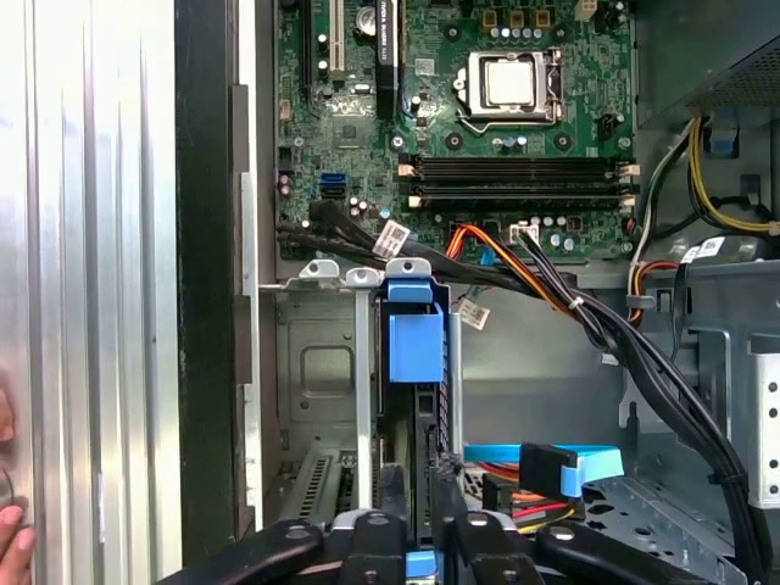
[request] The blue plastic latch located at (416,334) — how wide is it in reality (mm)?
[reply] About 21 millimeters across.
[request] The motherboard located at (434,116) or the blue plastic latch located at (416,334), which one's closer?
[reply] The blue plastic latch.
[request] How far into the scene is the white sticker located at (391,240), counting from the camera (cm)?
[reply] Looks like 25.5 centimeters.
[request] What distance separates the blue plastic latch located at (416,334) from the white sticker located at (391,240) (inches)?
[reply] About 3.3 inches apart.
